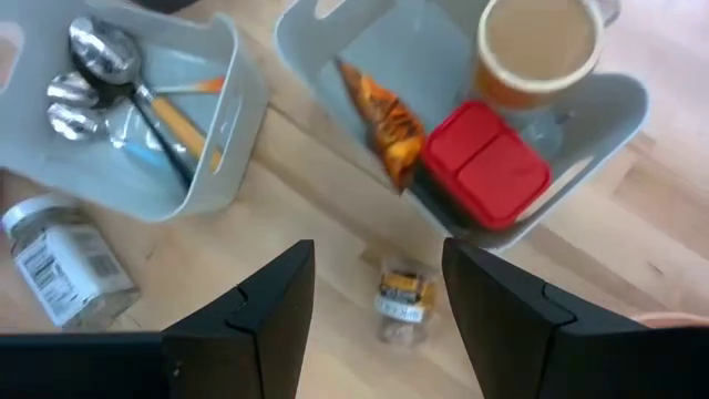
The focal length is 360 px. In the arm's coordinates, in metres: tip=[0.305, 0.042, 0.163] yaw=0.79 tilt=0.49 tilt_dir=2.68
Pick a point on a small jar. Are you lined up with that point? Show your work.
Small jar: pixel (401, 298)
Going straight down, the gripper lands at: (402, 243)
Gap right in the picture ≈ 0.001 m
Gap up in the picture ≈ -0.036 m
Picture right, in the arm's axes = (cos(yaw), sin(yaw)) = (cos(0.79), sin(0.79)) = (0.704, 0.710)
Picture up, in the arm's axes = (-sin(yaw), cos(yaw)) = (-0.710, 0.704)
Move = gap right × picture right + gap up × picture up = 0.001 × (0.704, 0.710) + (-0.036) × (-0.710, 0.704) = (0.026, -0.025) m
Target = tip + move = (0.305, 0.042) + (0.026, -0.025) = (0.331, 0.017) m
Distance to move = √(0.026² + (-0.025)²) = 0.036 m
Lined up (within 0.02 m)? 0.036 ≥ 0.02, so no
